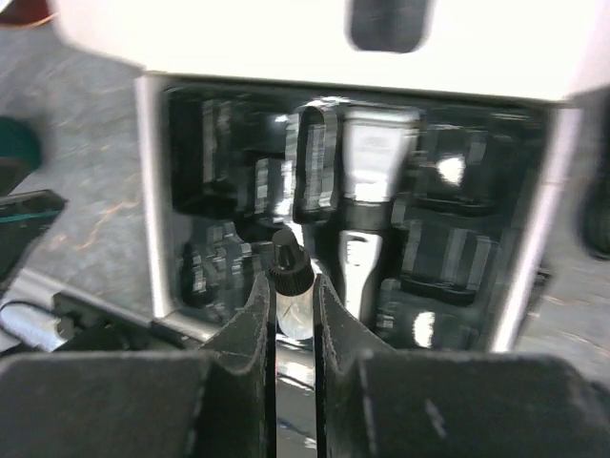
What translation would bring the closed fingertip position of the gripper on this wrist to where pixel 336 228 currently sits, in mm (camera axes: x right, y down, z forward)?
(25, -22, 111)

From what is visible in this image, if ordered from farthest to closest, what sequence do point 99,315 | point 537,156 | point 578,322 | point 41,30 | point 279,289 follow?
1. point 99,315
2. point 41,30
3. point 578,322
4. point 537,156
5. point 279,289

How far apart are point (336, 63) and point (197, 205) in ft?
0.507

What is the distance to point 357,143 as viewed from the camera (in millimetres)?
244

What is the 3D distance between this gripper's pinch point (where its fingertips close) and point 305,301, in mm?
9

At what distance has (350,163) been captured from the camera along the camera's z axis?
0.807 ft

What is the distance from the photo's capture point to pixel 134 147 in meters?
0.362

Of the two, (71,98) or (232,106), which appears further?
(71,98)

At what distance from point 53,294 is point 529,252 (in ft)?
1.760

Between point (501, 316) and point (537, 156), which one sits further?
point (501, 316)

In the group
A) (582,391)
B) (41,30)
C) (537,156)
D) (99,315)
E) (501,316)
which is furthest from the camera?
(99,315)

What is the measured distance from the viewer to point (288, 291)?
138mm

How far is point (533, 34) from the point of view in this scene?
0.579 feet

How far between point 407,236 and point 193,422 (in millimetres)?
220

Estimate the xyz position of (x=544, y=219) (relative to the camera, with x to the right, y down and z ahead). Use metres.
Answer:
(0.133, -0.005, 0.203)

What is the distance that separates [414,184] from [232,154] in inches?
5.31

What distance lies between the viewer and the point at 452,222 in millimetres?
230

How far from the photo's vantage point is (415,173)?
23.3 centimetres

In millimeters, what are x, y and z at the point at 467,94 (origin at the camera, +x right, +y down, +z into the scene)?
(89, -73, 201)

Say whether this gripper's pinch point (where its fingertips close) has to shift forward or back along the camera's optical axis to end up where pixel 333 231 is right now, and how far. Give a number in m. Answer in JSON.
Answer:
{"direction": "forward", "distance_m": 0.113}

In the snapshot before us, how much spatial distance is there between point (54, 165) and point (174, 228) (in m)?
0.213

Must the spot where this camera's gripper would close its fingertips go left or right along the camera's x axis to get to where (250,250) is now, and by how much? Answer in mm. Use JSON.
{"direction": "left", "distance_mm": 39}

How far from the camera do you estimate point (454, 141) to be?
218 millimetres

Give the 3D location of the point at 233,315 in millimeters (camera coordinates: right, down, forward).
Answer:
(-59, 72, 314)

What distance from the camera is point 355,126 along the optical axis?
243 mm

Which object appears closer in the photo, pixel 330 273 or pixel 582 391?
pixel 582 391

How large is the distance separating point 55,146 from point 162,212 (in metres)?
0.198
